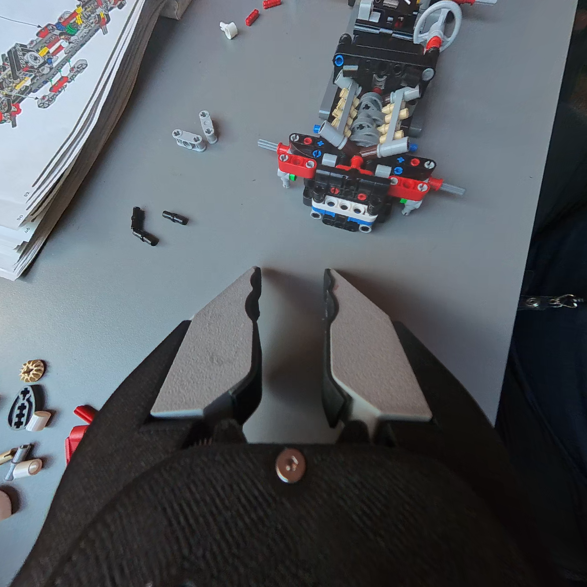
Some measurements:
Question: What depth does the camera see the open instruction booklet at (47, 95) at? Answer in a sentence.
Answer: The open instruction booklet at (47, 95) lies at roughly 182 mm from the camera.

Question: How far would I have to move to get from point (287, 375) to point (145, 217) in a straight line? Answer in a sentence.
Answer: A string stretched from point (287, 375) to point (145, 217) would measure 143 mm.

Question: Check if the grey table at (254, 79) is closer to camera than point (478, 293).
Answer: No

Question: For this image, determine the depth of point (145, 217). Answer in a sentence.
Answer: The estimated depth of point (145, 217) from the camera is 170 mm.

